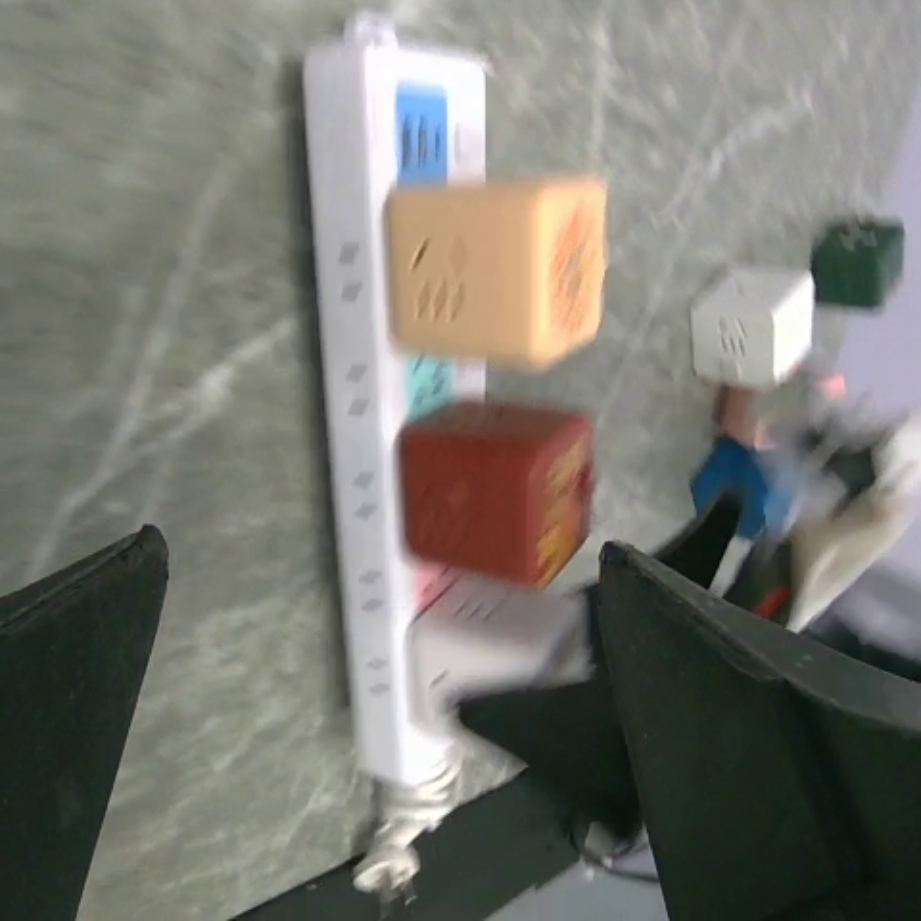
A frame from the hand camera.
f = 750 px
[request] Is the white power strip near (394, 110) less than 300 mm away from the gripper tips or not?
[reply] yes
